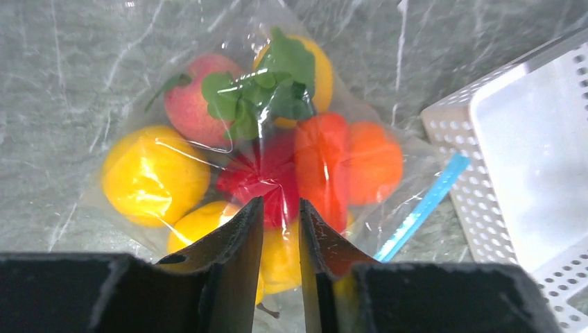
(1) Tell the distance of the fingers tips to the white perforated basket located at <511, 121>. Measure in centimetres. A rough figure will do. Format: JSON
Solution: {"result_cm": 34}
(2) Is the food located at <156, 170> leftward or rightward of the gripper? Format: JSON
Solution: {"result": "left"}
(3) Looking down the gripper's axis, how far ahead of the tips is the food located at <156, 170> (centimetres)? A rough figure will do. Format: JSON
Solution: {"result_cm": 5}
